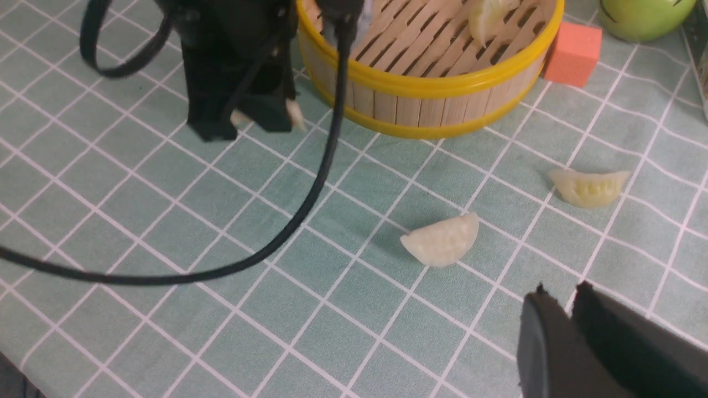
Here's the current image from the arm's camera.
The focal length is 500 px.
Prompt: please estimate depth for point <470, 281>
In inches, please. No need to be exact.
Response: 14 in

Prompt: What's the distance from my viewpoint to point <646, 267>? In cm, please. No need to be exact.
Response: 36 cm

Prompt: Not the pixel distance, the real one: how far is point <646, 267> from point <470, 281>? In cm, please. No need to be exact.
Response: 13 cm

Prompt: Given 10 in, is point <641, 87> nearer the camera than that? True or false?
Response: false

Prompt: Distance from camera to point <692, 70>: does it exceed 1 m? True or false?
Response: false

